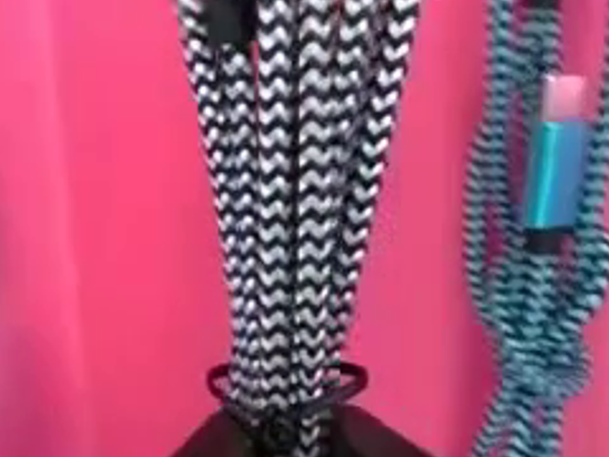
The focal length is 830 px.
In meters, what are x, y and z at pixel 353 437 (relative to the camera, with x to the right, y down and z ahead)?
(0.005, 0.024, 0.092)

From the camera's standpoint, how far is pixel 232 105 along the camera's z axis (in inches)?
3.66

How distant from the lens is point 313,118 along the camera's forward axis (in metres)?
0.09

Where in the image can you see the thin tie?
(280, 377)

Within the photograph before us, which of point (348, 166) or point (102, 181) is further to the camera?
point (102, 181)

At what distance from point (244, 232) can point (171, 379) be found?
86 millimetres

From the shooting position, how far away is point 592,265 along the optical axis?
145mm

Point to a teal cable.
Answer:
[541, 219]

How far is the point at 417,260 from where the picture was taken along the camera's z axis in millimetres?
163

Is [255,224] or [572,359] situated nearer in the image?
[255,224]

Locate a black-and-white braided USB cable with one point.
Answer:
(280, 118)

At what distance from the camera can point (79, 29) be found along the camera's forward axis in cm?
16.2

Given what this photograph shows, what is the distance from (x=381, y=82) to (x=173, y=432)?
0.11m

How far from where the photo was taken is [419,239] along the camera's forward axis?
0.16 meters

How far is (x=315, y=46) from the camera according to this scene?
89mm

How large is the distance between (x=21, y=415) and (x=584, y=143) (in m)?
0.11

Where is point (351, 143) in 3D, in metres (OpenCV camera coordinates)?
(0.005, -0.009, 0.093)

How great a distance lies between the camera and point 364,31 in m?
0.09

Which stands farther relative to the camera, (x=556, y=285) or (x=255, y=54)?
(x=556, y=285)

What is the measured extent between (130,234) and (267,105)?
0.09 m
